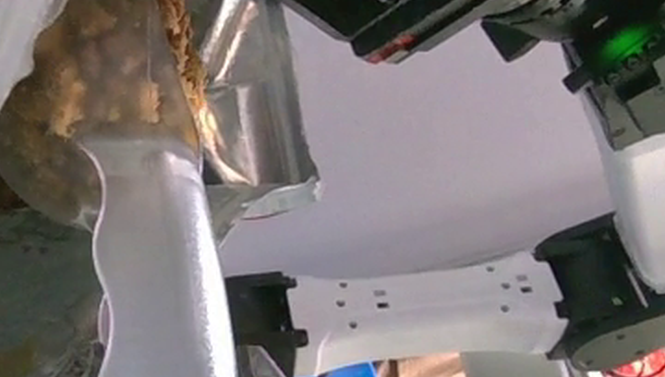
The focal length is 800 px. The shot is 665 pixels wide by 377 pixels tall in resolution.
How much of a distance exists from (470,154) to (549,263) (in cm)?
29.7

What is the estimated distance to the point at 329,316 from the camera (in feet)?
1.865

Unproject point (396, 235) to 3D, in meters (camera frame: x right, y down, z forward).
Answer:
(0.069, 0.056, 0.942)

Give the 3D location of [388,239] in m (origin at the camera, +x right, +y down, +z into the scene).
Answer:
(0.061, 0.061, 0.942)

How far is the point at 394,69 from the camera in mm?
826

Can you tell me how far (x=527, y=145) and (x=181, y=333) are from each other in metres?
0.807

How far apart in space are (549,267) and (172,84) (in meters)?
0.495

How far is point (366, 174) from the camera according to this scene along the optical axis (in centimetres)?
89.4

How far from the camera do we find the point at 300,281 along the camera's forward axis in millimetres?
585

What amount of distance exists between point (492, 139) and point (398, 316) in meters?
0.363

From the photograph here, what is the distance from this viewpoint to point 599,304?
1.918ft

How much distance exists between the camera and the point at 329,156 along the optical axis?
874mm

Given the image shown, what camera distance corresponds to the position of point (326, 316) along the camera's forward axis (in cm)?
56.8

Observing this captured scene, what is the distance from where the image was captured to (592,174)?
0.929 meters

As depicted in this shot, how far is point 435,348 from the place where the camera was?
0.586m

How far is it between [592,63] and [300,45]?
0.436 metres

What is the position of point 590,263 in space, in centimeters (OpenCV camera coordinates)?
(17.9, 5.5, 60.0)

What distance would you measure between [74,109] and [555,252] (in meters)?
0.509
